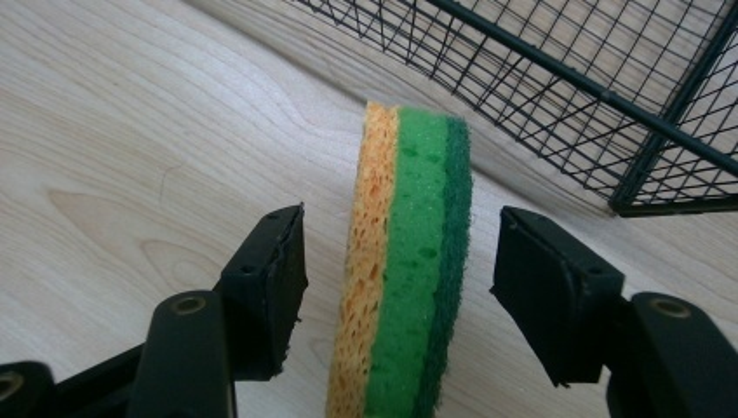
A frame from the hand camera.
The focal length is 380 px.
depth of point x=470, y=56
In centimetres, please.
Around 18.6cm.
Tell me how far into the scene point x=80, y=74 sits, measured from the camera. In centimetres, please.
Around 19.5cm.
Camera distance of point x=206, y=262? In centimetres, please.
Around 18.5cm.
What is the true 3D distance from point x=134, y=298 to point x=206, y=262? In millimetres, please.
Around 40mm.
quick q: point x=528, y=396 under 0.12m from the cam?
No.
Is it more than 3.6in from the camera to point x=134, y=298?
Yes.
